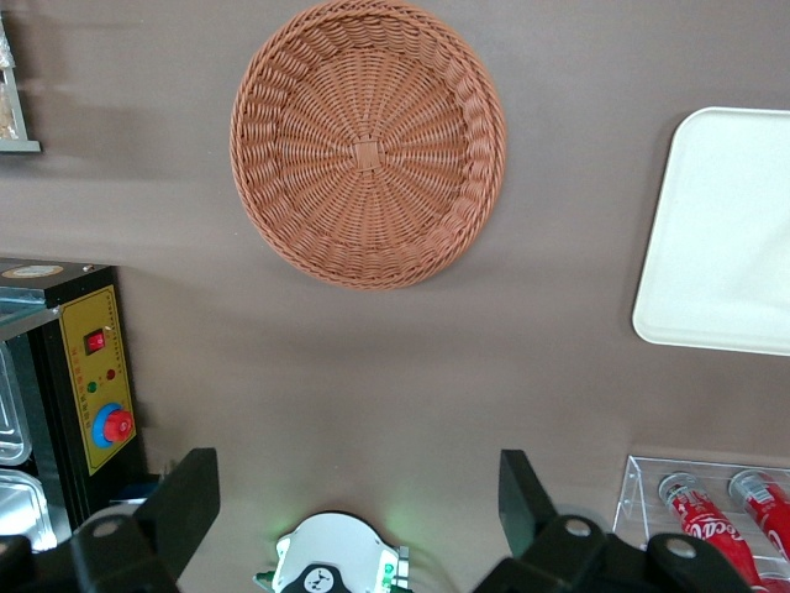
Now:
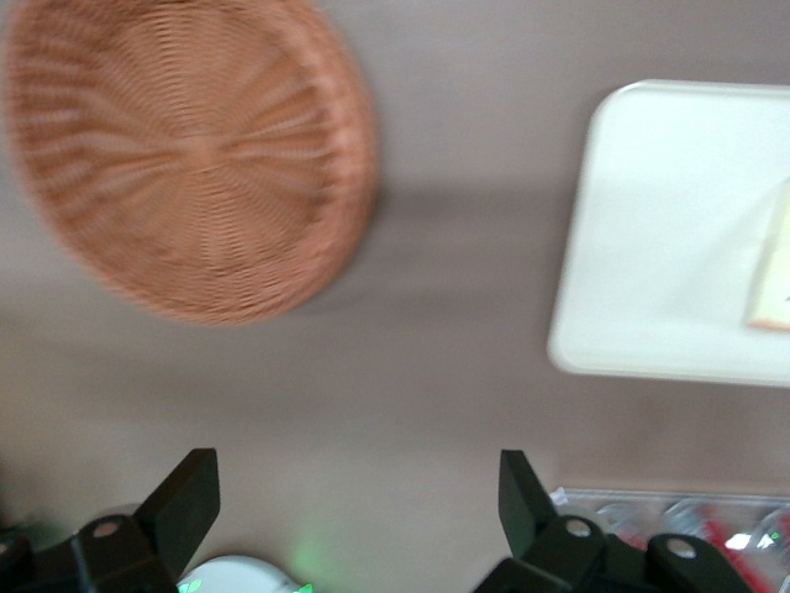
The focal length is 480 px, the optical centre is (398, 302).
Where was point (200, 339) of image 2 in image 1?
[337, 309]
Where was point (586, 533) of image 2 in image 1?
on the gripper
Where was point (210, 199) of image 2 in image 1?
[365, 193]
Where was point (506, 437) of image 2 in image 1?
[588, 405]
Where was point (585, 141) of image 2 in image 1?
[665, 153]
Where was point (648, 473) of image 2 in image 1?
[714, 444]
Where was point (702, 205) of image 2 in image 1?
[761, 205]
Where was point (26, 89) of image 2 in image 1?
[249, 107]
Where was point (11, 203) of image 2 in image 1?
[207, 194]
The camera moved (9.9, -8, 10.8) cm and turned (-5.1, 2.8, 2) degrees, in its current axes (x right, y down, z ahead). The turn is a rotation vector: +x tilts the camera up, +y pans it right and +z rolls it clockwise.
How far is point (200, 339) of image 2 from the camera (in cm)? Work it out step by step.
In image 1: (337, 309)
Lens distortion: small
Corrected for the turn = (337, 309) rotated by (5.1, -2.8, -2) degrees = (312, 269)
Parallax in x = 312 − 200 = 112 px
Pixels from centre = 312 − 398 = -86 px
Depth = (focal length × move right − pixels from centre × move ahead) ÷ parallax = (480 × 9.9 − (-86) × 10.8) ÷ 112 = (4752 − (-928.8)) ÷ 112 = 5680.8 ÷ 112 = 50.7 cm
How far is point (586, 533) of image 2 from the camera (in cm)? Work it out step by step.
In image 1: it moves with the camera, so can't triangulate
Estimated depth ≈ 10.2 cm
